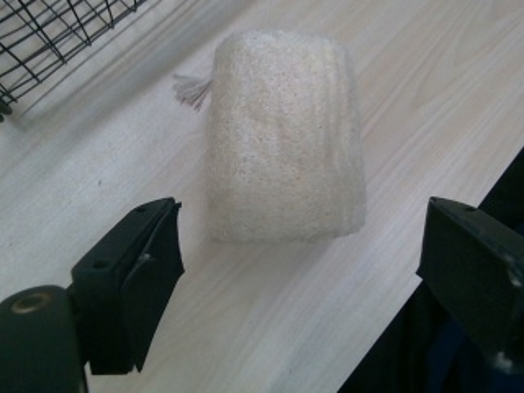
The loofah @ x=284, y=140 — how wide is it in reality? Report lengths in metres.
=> 0.060
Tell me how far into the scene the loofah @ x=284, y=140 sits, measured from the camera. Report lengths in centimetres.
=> 12.4
